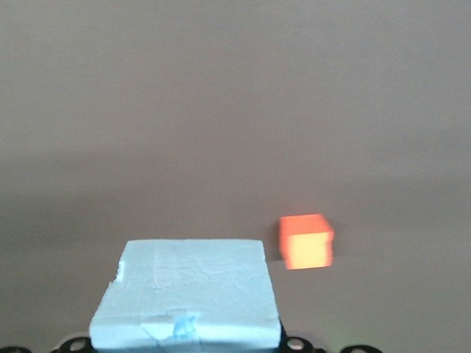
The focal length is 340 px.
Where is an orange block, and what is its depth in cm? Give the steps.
Position in the image: (306, 241)
Edges: (306, 215), (306, 268)
Apparent span = 268 - 215 = 53 px
True span ≈ 8.6 cm
Depth = focal length * true span / apparent span = 340 * 8.6 / 53 = 55.2 cm
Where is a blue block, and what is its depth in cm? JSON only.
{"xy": [189, 293], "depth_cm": 12.6}
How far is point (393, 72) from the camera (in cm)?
48.2
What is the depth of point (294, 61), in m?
0.47
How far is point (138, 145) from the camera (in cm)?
51.5
